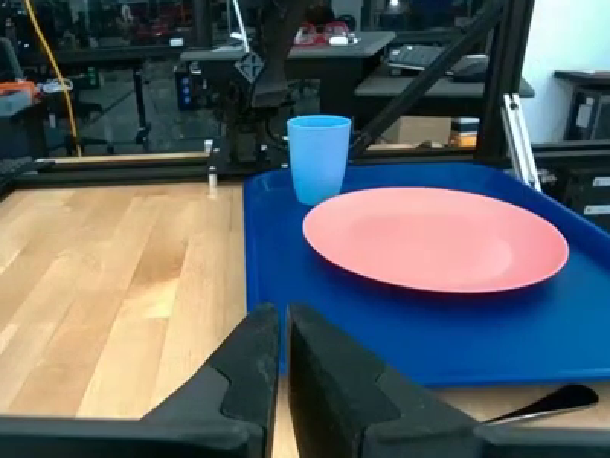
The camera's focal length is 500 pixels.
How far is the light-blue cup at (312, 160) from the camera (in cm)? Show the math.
True size: about 7.4 cm
Opposite edges: (288, 160), (346, 160)
Size in pixels = 346 - 288 = 58 px
Depth = focal length * true size / size in pixels = 500 * 7.4 / 58 = 63.8 cm
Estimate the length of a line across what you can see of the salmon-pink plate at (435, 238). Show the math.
True size: about 25.4 cm
Opposite edges: (302, 230), (569, 249)
Size in pixels = sqrt((569 - 302)^2 + (249 - 230)^2) = 268 px
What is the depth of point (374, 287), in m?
0.463
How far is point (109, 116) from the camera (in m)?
3.407
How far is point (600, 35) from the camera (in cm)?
255.8
